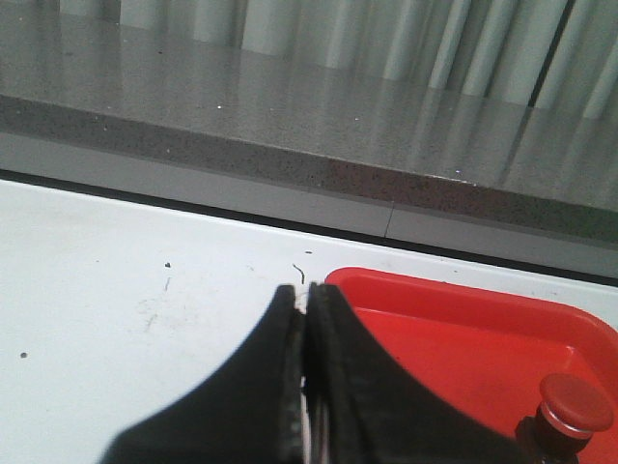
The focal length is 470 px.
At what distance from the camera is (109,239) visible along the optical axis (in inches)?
18.61

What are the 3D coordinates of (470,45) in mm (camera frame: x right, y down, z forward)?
(378, -386, 1119)

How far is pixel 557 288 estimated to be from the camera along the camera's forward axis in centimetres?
55.1

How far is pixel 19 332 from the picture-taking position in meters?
0.340

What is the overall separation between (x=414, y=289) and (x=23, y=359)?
0.313 m

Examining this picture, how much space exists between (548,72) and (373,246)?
2.699ft

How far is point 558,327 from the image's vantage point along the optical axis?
43.9 cm

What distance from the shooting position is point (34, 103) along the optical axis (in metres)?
0.507

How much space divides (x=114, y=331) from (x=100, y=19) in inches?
39.15

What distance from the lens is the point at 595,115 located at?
115.1 centimetres

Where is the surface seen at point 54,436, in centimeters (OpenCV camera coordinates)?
(-14.6, 12.9, 27.3)

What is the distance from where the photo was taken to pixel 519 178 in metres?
0.581

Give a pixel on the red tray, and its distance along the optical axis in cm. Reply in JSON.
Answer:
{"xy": [454, 309], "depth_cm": 44.1}

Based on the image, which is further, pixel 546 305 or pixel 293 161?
pixel 293 161

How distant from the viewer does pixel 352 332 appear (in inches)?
3.72

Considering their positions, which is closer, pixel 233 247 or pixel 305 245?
pixel 233 247

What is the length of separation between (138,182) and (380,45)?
0.763 m

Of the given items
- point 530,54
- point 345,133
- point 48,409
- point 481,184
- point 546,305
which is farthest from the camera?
point 530,54
